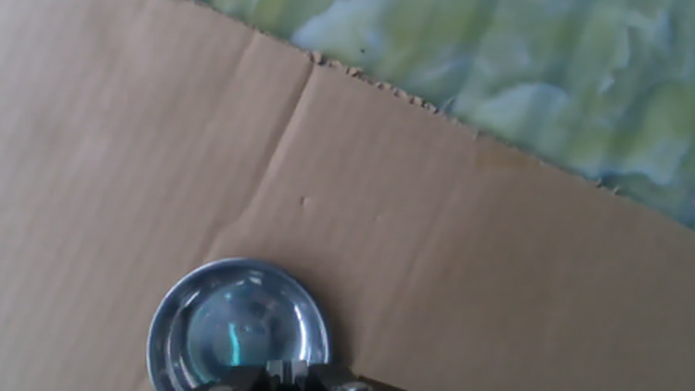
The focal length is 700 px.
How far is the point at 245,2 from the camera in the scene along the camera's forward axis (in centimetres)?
30.9

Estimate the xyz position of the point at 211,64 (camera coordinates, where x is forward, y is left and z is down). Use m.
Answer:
(0.301, 0.059, -0.057)

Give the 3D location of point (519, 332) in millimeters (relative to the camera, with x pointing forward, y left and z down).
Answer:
(316, -75, 60)

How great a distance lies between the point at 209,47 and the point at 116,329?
0.424 ft

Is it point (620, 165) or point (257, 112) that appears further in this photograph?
point (620, 165)

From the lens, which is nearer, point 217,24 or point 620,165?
point 217,24

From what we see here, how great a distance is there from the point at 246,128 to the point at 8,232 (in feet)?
0.369

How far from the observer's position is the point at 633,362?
0.320 metres

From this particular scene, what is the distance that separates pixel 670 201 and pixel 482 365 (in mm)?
112

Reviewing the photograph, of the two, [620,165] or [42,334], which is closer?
[42,334]

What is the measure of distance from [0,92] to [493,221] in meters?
0.221

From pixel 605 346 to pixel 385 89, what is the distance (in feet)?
0.485

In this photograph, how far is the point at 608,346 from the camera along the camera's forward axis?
319 mm

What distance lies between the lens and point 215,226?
0.998 feet

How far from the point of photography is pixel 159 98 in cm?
30.0

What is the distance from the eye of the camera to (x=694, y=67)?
0.326m

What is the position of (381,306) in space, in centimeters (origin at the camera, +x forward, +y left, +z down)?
(31.2, -1.5, 4.8)

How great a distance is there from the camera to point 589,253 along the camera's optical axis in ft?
1.043

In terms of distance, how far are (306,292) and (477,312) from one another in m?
0.077

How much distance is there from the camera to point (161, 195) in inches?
11.87

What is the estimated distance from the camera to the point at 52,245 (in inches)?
11.77
